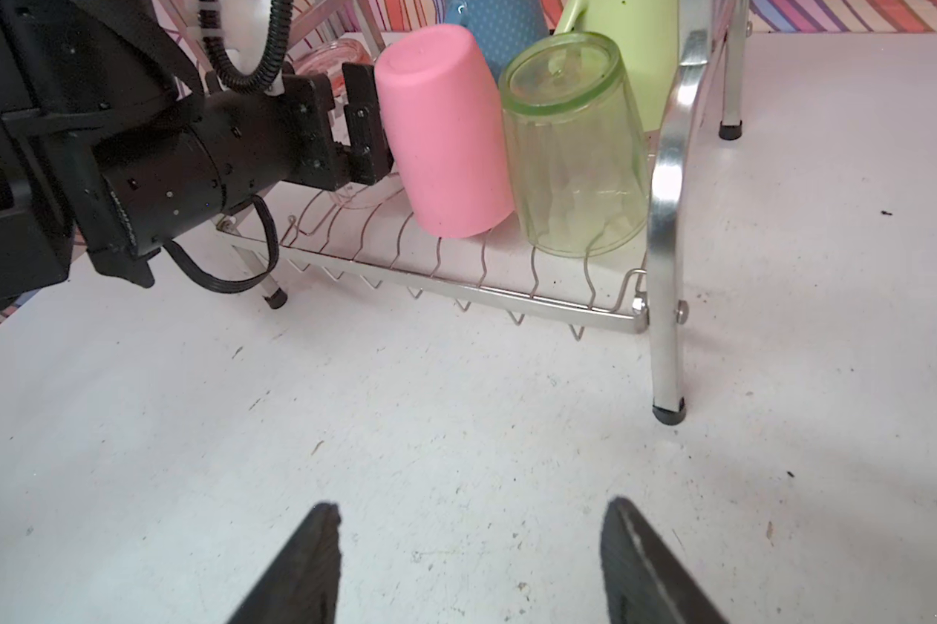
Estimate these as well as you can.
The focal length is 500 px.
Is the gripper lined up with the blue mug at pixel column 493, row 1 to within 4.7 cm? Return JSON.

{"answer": false}

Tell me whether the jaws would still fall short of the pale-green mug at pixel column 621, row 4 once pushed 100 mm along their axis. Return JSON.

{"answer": true}

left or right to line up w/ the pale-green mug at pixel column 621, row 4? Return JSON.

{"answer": "right"}

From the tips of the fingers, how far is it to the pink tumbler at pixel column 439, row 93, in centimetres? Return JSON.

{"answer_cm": 21.0}

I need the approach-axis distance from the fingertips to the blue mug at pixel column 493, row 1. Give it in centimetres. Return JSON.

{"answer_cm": 30.3}

